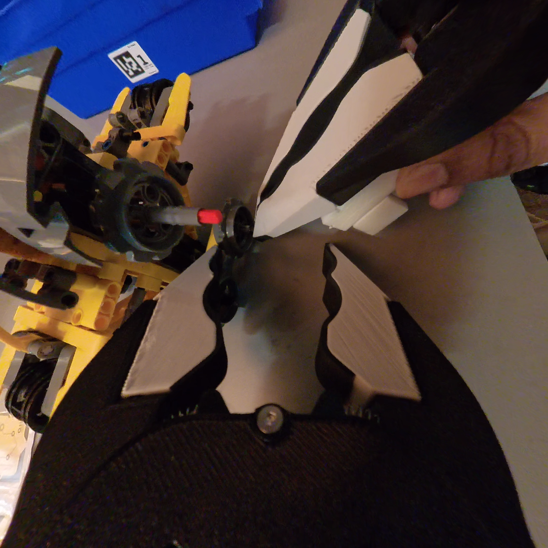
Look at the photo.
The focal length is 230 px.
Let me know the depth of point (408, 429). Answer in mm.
Depth: 54 mm.

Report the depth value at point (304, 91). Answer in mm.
I'd say 112 mm.

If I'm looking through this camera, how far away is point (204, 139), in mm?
About 225 mm.

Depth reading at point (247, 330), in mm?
Its depth is about 156 mm.

